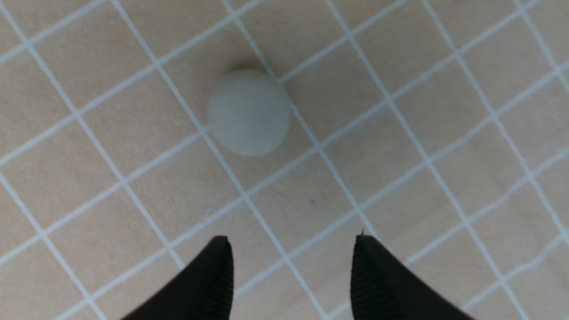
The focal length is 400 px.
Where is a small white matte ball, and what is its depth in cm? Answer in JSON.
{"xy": [250, 102], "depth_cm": 21.1}
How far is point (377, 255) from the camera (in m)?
0.101
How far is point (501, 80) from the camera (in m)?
0.228
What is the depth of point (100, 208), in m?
0.204
